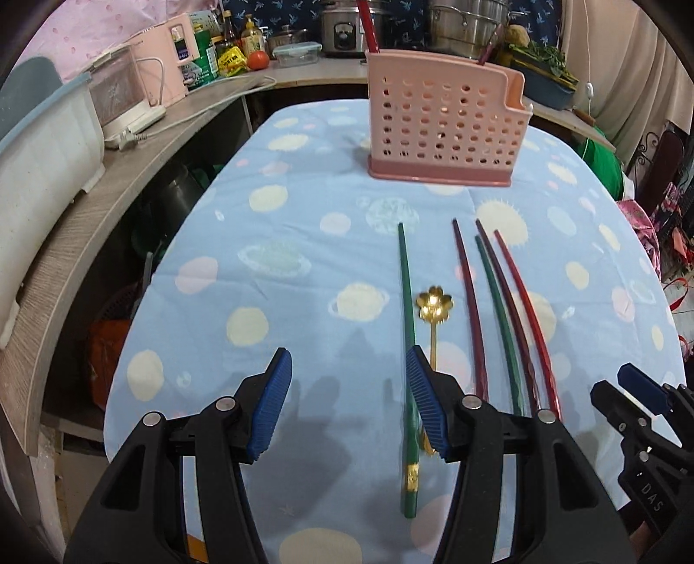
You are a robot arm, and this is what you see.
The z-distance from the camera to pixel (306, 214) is 10.3 inches.
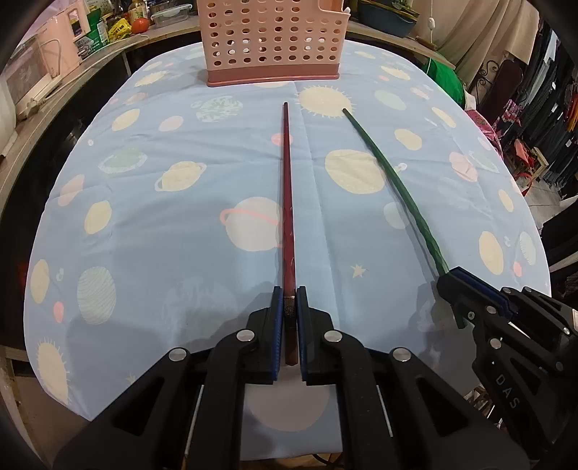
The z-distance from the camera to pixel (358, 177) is 6.8 inches.
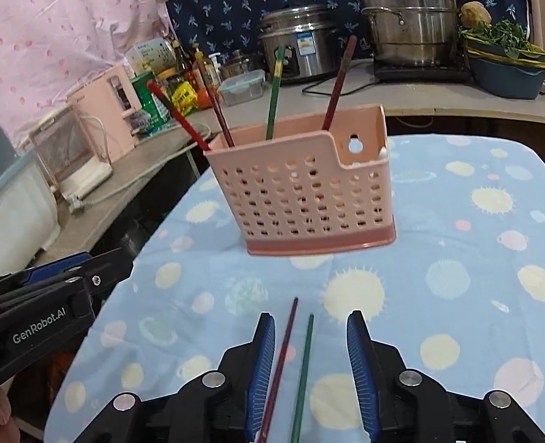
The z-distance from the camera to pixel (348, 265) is 12.6 inches.
